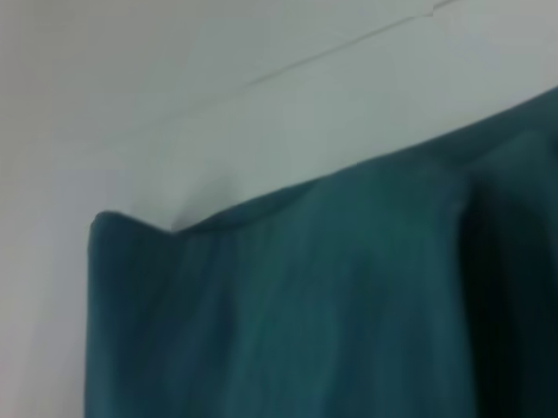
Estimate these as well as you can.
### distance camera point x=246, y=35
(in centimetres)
Roughly 43.1 cm.

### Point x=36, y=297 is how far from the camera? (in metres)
Somewhere near 0.480 m.

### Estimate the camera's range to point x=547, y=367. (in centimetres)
Somewhere near 22.5 cm.

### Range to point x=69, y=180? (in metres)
Estimated at 0.508 m.

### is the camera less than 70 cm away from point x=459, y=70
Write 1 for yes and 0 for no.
1

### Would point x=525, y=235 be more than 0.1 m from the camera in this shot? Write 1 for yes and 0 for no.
1

